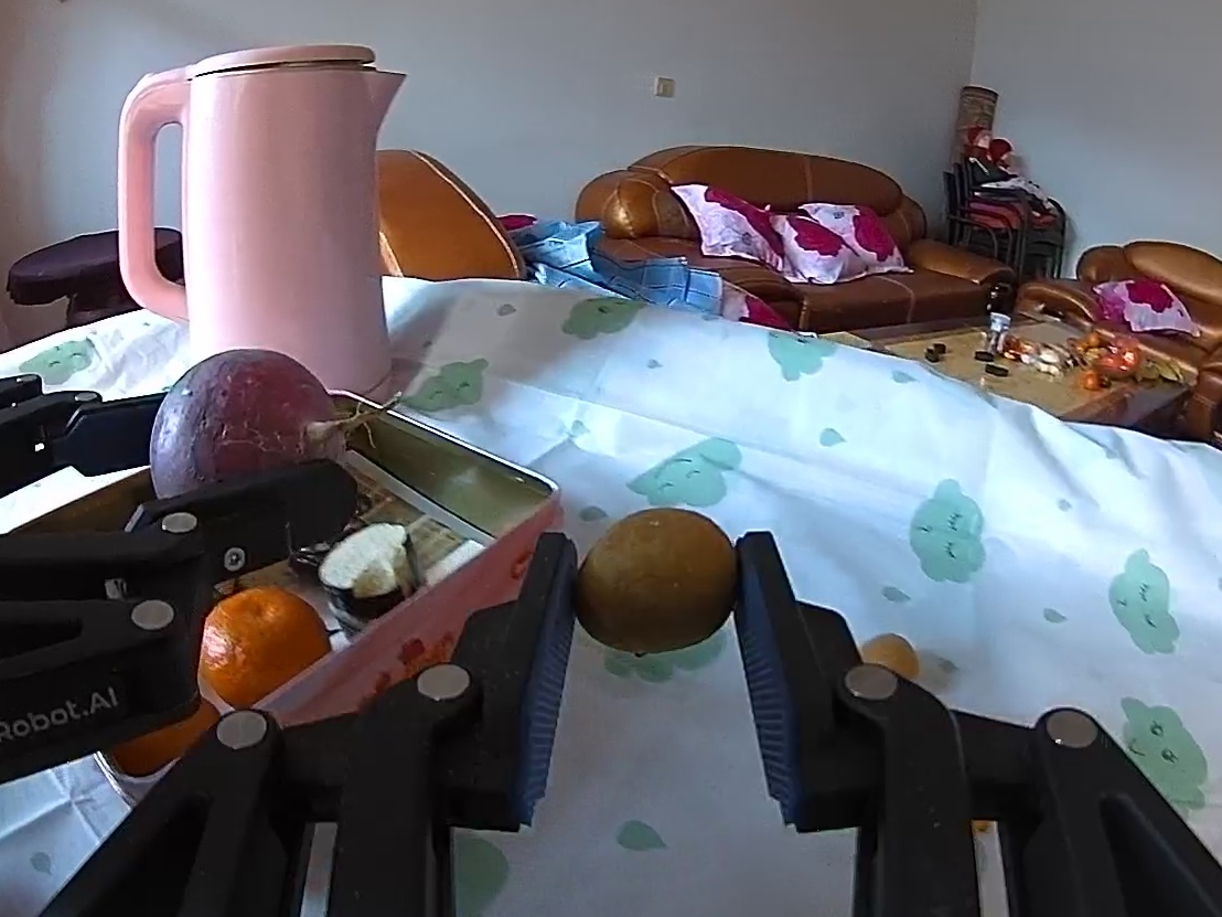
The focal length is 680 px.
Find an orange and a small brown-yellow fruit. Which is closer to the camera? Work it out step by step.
Orange: at (264, 637), depth: about 17.5 cm
Small brown-yellow fruit: at (655, 586), depth: about 10.5 cm
Depths: 10.5 < 17.5
Closer: small brown-yellow fruit
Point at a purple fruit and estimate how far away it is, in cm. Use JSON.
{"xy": [239, 412], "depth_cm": 12.9}
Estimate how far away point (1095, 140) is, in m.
3.322
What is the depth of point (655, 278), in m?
1.619
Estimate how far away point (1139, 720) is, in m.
0.198
